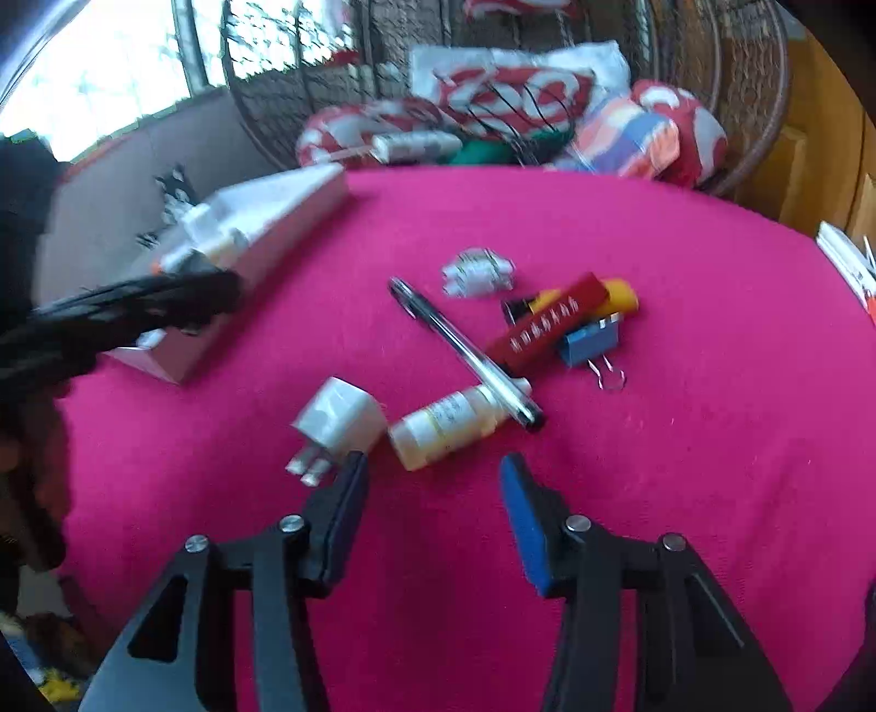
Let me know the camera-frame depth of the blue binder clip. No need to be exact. 148 mm
